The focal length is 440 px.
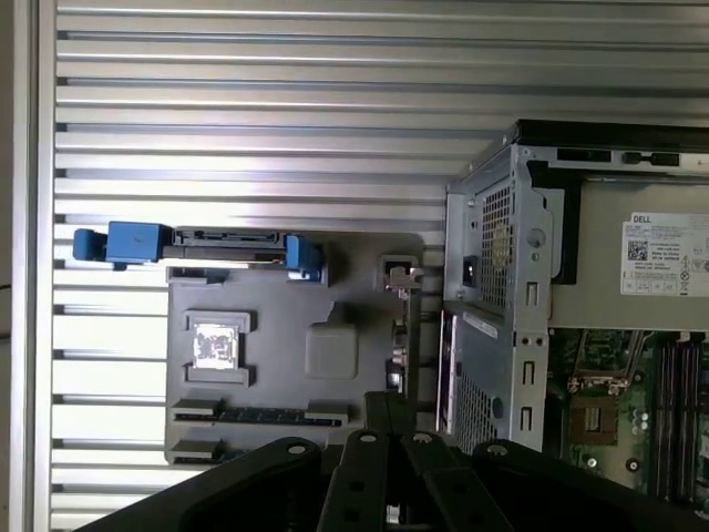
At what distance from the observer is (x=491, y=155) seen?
247 mm

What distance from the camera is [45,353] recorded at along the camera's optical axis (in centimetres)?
37.9

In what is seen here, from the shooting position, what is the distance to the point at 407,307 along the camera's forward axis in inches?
11.65

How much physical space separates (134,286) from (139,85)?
0.174m

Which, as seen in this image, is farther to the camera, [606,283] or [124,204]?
[124,204]

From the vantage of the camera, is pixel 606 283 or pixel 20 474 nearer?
pixel 606 283

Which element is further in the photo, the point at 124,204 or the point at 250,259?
the point at 124,204

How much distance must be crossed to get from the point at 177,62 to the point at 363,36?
0.163m

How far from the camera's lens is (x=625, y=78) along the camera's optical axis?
1.229 feet

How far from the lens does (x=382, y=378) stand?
37.0 cm

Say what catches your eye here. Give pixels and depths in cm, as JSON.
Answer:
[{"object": "processor chip", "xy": [216, 344], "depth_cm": 36.0}, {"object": "small gray block", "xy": [330, 349], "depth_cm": 23.5}]

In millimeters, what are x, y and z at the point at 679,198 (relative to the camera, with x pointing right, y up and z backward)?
(167, 37, -223)

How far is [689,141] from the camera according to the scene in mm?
211

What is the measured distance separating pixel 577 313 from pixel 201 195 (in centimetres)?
30.5

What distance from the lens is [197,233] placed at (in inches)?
8.86

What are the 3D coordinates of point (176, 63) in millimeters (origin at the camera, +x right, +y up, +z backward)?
(-155, 180, -376)

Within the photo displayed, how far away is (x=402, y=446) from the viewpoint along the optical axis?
0.370 feet

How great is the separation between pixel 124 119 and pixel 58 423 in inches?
10.77
